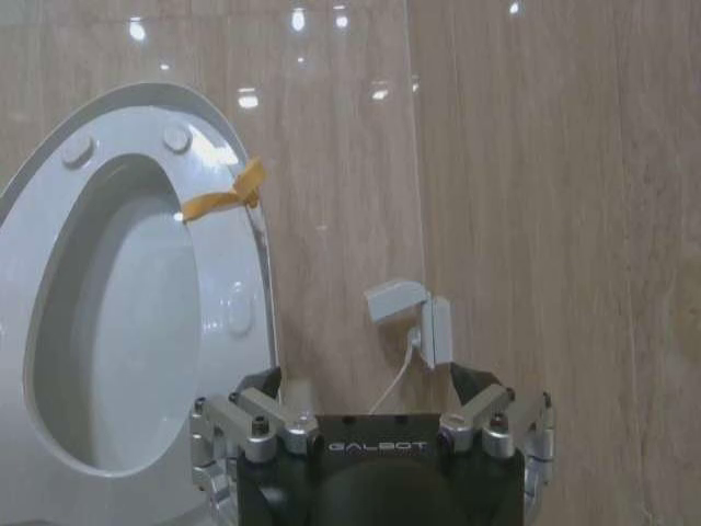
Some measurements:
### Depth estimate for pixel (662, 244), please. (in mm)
255 mm

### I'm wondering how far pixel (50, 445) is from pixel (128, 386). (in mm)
93 mm

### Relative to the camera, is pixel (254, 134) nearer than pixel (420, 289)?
no

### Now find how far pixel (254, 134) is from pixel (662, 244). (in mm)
710 mm

